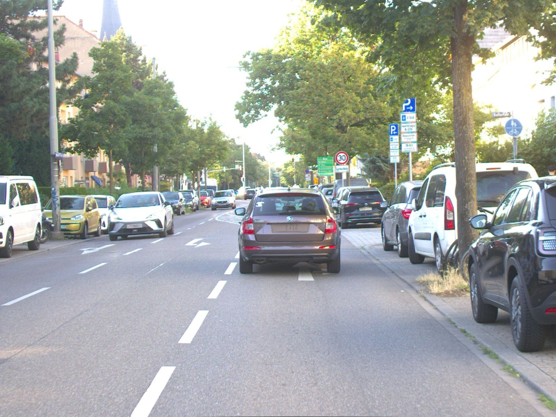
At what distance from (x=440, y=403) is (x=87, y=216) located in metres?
32.3

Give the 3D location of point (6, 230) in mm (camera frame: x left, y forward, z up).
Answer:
(6470, 28499, -521)

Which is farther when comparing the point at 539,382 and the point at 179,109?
the point at 179,109

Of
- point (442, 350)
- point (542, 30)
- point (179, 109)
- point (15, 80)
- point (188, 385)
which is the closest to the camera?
point (188, 385)

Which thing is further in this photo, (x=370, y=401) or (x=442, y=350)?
(x=442, y=350)

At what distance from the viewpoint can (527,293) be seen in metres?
10.2

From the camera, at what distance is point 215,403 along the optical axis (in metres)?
8.38

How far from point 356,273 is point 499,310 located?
7733 millimetres

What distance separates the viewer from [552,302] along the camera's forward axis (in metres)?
9.97

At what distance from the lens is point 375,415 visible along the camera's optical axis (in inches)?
315

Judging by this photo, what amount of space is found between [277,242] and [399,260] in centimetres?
516

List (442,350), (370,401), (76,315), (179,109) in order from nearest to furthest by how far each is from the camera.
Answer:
(370,401)
(442,350)
(76,315)
(179,109)

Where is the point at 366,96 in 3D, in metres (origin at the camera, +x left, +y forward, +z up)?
(-4.00, 53.73, 5.01)

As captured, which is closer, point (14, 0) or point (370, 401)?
point (370, 401)

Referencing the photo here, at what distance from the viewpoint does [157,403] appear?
27.3ft

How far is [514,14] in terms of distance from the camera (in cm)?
1535

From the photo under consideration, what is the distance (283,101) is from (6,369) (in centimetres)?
5295

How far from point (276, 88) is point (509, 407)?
180 feet

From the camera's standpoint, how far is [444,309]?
14.6 m

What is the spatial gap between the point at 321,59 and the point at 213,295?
48.3 meters

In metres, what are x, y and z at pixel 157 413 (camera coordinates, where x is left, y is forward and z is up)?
(0.81, 8.02, -1.37)

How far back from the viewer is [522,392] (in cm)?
880

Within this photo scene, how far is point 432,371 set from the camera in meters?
9.86
